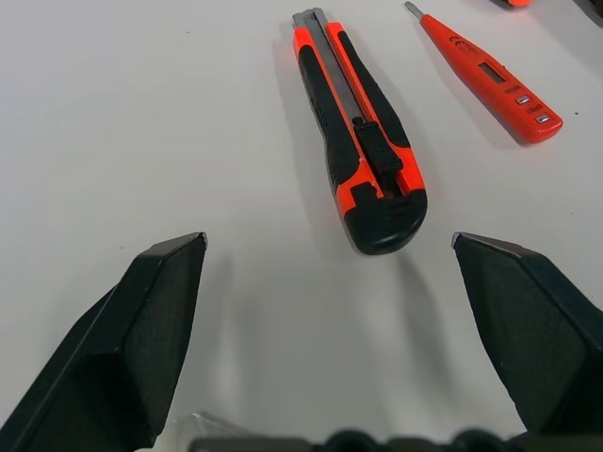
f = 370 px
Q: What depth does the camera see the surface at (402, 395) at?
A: Around 0.128 m.
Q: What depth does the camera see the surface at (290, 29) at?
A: Around 0.208 m.
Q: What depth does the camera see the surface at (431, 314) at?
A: Around 0.141 m.
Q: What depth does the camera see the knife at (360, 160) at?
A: Around 0.153 m.
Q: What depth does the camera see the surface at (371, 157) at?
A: Around 0.153 m.
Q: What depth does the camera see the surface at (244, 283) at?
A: Around 0.145 m.
